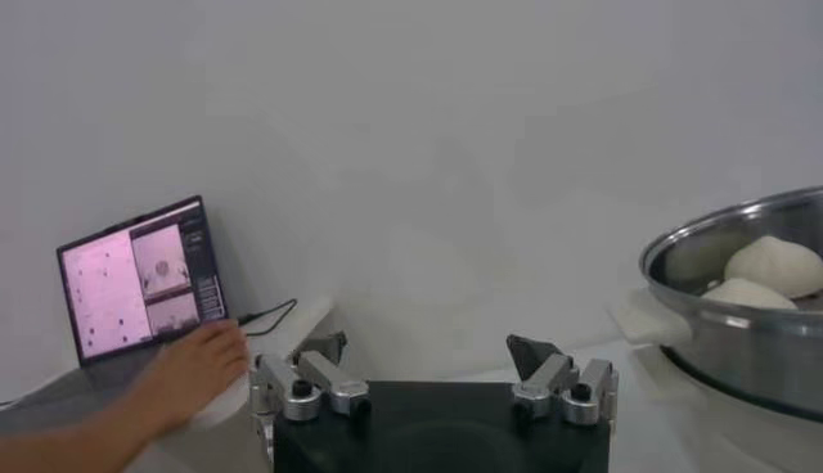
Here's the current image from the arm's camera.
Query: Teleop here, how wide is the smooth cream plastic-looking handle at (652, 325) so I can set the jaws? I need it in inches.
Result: 1.7
